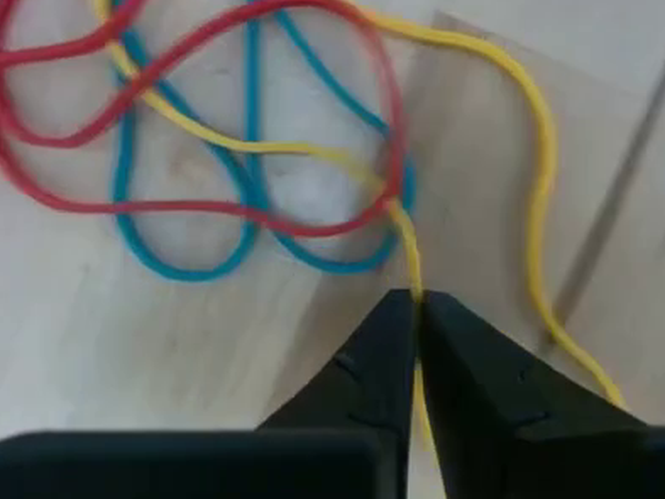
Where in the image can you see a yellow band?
(545, 146)

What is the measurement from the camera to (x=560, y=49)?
8.3 centimetres

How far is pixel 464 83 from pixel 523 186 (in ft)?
0.063

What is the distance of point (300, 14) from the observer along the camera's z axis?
90 mm

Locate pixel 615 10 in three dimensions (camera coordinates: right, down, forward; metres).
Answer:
(0.044, -0.037, 0.081)

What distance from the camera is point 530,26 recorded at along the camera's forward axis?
8.3 centimetres

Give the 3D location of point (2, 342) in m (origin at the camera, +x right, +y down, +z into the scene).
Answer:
(-0.060, 0.017, 0.105)

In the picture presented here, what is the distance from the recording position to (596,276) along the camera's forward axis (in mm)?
82

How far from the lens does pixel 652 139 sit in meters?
0.078

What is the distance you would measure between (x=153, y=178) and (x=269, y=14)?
1.34 inches

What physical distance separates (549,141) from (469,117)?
0.51 inches

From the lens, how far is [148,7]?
9.4 centimetres

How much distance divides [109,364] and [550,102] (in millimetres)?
88

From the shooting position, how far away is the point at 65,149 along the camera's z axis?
98mm

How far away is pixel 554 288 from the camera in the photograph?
0.086 meters
